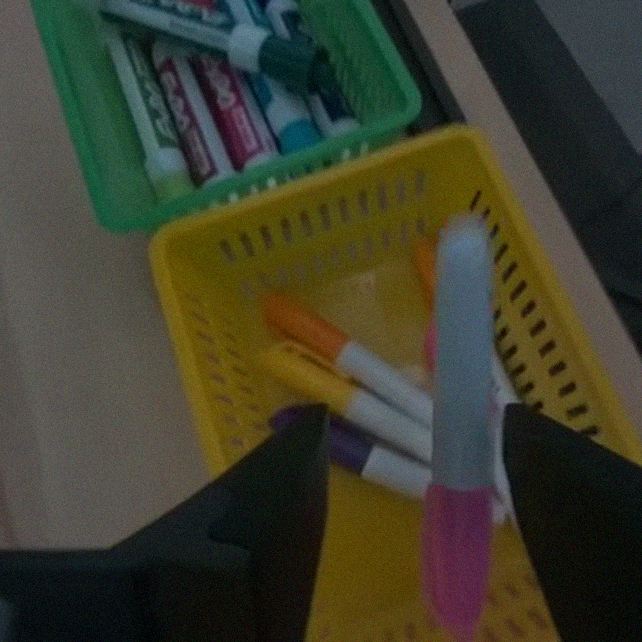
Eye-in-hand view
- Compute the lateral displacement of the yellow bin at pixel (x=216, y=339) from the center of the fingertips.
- left 5.8 centimetres
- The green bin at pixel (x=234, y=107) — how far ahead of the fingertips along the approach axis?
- about 15.8 centimetres
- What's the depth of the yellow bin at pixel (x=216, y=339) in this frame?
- about 19.2 centimetres
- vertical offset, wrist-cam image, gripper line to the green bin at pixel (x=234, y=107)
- up 5.6 centimetres
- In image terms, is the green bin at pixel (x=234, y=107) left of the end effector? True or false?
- true
